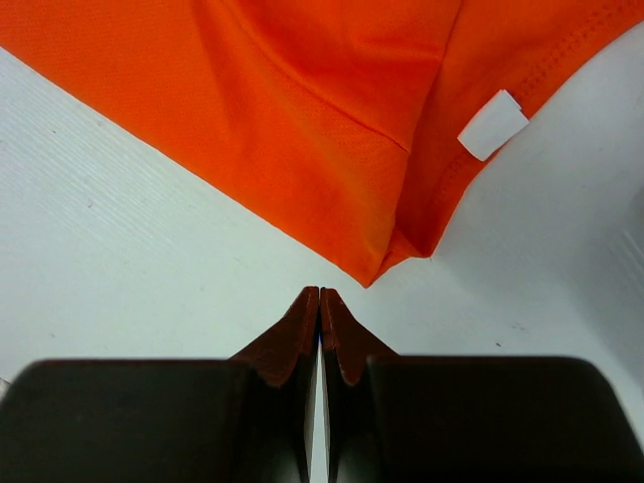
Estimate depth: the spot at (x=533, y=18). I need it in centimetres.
14.0 centimetres
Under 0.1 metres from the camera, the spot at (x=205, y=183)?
no
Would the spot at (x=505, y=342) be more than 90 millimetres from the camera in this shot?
yes
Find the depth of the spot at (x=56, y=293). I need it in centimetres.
26.2 centimetres
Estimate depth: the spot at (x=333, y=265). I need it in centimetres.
22.1 centimetres
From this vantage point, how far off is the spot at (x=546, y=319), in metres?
0.209 metres
